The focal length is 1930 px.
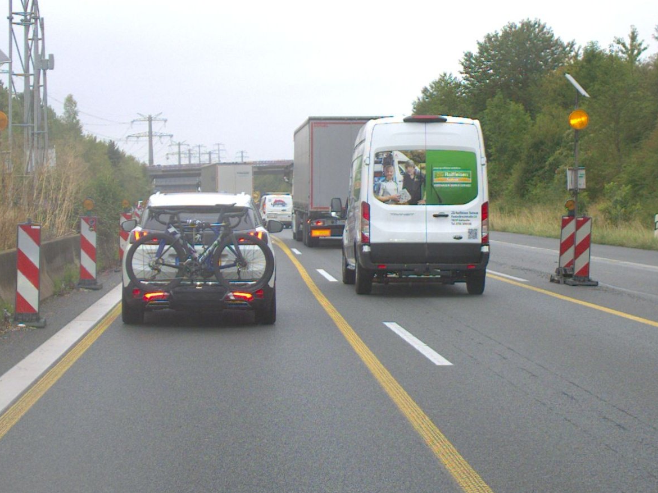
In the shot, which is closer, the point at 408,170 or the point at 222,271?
the point at 222,271

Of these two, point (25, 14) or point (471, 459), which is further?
point (25, 14)

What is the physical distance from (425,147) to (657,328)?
7.18m

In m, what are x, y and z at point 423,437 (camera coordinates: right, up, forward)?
(0.60, -1.20, 12.25)

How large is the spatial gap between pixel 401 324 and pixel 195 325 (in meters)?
3.23

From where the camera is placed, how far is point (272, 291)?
21.5 metres

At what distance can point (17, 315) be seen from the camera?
21.4 metres

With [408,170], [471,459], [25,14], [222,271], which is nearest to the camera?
[471,459]

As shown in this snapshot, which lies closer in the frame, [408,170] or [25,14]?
[408,170]

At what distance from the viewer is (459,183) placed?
2894cm

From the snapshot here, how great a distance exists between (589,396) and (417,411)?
69.8 inches

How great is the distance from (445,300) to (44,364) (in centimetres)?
1179

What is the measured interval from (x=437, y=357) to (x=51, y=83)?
2075 cm

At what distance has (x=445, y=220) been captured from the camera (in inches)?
1137

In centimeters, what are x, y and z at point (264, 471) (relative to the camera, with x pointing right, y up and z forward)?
(-36, -125, 1078)

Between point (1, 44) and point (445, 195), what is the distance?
8840mm

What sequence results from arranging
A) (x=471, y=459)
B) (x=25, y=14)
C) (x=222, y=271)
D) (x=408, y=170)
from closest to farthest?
(x=471, y=459)
(x=222, y=271)
(x=408, y=170)
(x=25, y=14)

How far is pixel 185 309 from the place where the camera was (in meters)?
21.1

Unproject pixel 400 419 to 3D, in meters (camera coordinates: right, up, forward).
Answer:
(0.49, -1.18, 13.26)

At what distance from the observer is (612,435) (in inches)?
494

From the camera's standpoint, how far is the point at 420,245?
28815mm

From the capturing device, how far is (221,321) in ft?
69.1

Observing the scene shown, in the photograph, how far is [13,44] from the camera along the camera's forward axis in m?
33.1
